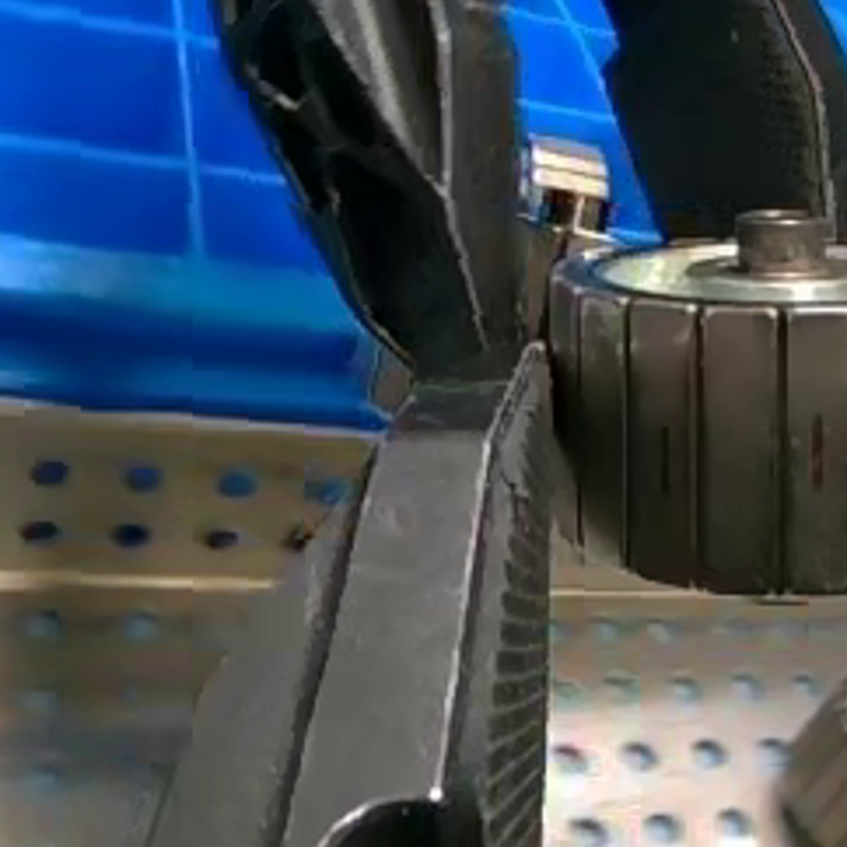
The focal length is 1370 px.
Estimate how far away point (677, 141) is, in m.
0.166
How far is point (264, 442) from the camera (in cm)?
22.5
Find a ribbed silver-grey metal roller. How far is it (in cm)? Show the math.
Pixel: (775, 397)
Edges: (782, 215), (782, 593)
Size in the image = 593 - 215 = 378 px
Actual size ≈ 2.8 cm
Distance = focal length * actual size / size in the image = 1370 * 2.8 / 378 = 10.1 cm
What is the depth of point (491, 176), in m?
0.111
